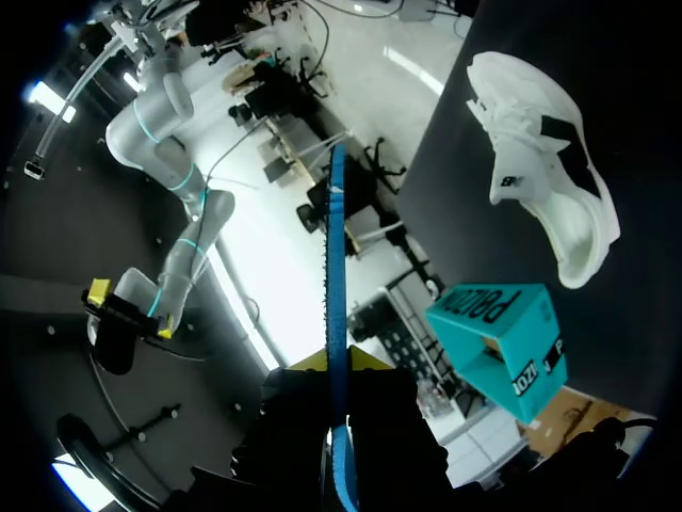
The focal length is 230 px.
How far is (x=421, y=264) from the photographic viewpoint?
121.25 inches

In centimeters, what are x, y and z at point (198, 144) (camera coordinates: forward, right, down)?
(340.2, -287.3, -235.8)

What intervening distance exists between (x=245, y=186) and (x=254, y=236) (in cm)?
85.3

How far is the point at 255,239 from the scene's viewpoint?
3.218 meters

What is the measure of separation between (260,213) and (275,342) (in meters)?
1.960

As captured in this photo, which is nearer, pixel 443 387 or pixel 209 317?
pixel 443 387

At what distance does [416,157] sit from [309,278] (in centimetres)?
275.2

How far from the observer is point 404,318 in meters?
2.567

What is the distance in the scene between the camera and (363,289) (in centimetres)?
306.5

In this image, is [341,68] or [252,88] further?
[252,88]

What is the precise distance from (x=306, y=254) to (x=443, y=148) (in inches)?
113.10

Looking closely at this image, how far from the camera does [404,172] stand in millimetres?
2024

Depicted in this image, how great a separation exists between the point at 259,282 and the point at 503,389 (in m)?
3.194

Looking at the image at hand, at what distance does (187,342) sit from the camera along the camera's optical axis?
234.2 cm

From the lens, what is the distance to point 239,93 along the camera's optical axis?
243.4 centimetres

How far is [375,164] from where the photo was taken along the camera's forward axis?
86.73 inches

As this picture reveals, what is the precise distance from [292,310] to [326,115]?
2882 millimetres

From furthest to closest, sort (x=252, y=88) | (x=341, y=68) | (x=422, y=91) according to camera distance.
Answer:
1. (x=252, y=88)
2. (x=341, y=68)
3. (x=422, y=91)

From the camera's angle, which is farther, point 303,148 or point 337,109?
point 303,148

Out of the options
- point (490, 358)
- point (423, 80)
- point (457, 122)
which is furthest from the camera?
point (423, 80)

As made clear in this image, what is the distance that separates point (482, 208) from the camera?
0.387 m

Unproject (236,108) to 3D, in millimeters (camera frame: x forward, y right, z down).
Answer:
(2673, -1678, -2439)

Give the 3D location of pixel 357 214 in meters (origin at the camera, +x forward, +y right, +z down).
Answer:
(3.164, 0.226, -0.670)
